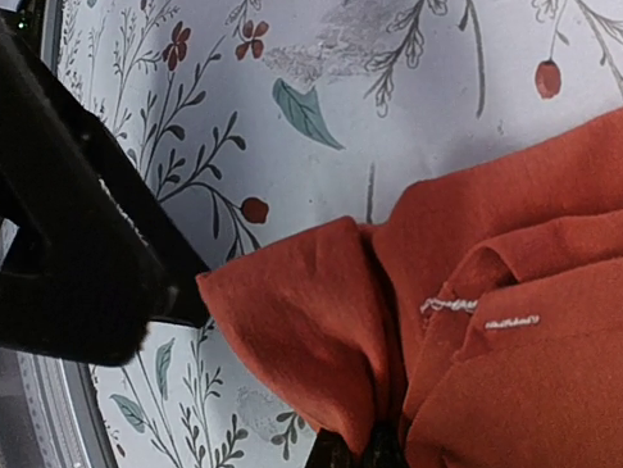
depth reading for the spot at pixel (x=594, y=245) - 59 millimetres
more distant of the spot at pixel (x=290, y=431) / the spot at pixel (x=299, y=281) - The spot at pixel (x=290, y=431)
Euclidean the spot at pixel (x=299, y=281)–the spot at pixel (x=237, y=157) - 60 millimetres
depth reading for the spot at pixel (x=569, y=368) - 61 millimetres
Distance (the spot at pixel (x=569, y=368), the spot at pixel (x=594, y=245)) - 21 millimetres
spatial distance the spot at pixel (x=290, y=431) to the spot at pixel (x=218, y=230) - 65 millimetres
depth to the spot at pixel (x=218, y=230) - 135 millimetres
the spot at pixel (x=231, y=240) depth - 131 millimetres
